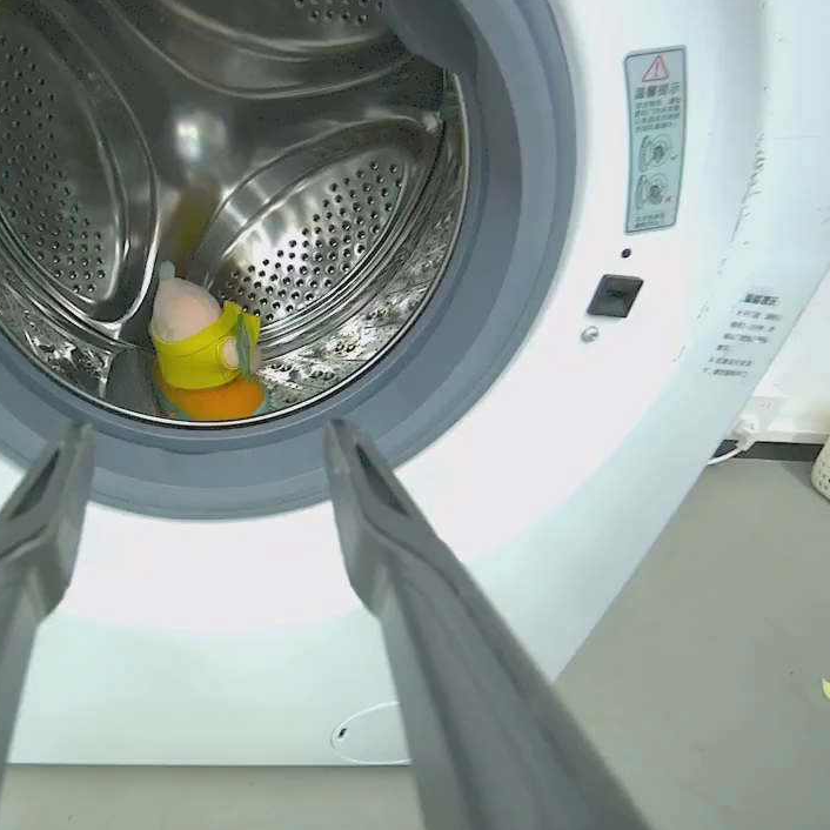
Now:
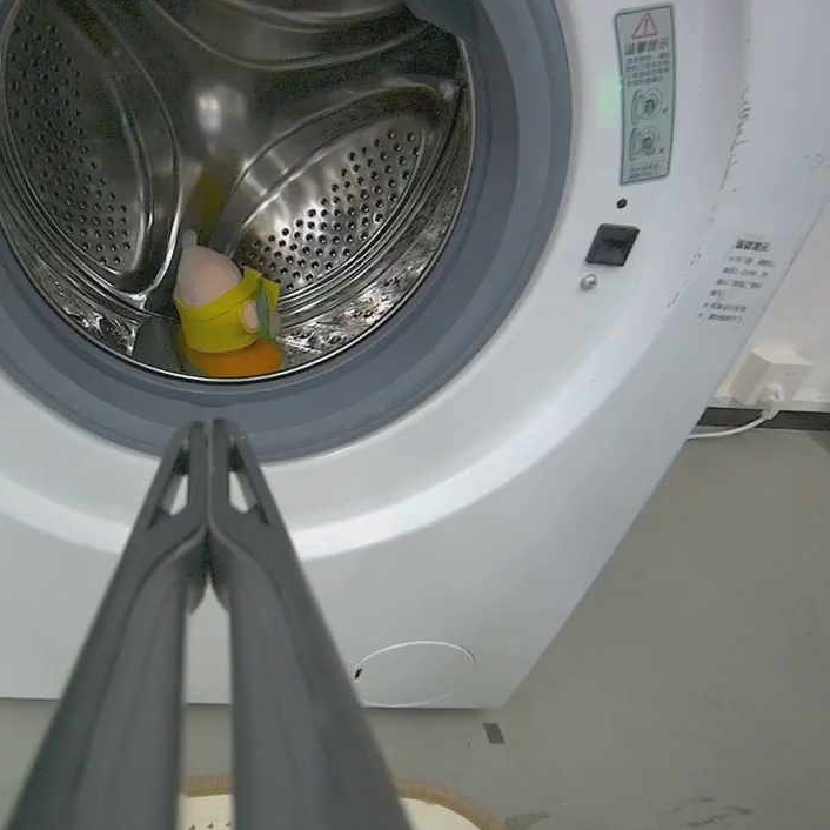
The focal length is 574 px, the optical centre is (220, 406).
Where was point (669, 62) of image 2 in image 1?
[680, 108]
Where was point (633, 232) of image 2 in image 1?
[637, 283]
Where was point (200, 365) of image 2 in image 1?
[177, 401]
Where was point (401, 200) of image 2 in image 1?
[384, 232]
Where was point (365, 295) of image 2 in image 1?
[346, 328]
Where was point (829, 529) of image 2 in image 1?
[807, 562]
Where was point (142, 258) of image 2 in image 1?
[117, 286]
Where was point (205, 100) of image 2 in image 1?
[184, 127]
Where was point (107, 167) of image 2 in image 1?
[81, 192]
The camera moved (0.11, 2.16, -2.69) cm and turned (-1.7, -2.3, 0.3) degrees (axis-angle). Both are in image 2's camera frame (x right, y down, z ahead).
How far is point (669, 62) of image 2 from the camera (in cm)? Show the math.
Match in image 1: (680, 108)
Lens distortion: too large to triangulate
Depth by eye ≈ 25.8 cm
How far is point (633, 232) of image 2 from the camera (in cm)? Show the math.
Match in image 1: (637, 283)
Lens distortion: too large to triangulate
Depth by eye ≈ 30.3 cm
